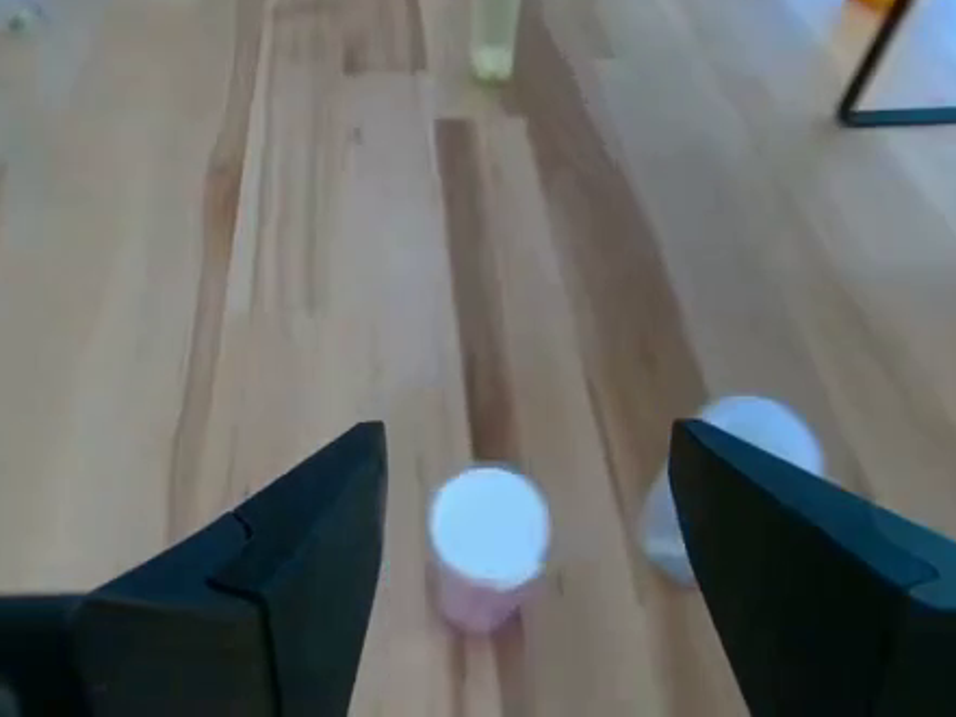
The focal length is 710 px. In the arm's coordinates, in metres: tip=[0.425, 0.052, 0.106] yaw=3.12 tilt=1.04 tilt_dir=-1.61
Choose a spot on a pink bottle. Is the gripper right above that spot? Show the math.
Pink bottle: at (488, 540)
Where the gripper would land: (516, 573)
Error right in the image ~ -0.006 m
Error up in the image ~ 0.007 m
Image right, in the arm's axes = (cos(yaw), sin(yaw)) = (cos(3.12), sin(3.12)) = (-1.000, 0.022)
Image up, in the arm's axes = (-sin(yaw), cos(yaw)) = (-0.022, -1.000)
Move = error right * image right + error up * image up = -0.006 * (-1.000, 0.022) + 0.007 * (-0.022, -1.000) = (0.006, -0.007) m
Goal = tip + move = (0.425, 0.052) + (0.006, -0.007) = (0.431, 0.045) m
Length of the move = sqrt(0.006**2 + (-0.007)**2) = 0.009 m
Lined up (within 0.02 m)? 0.009 < 0.02, so yes
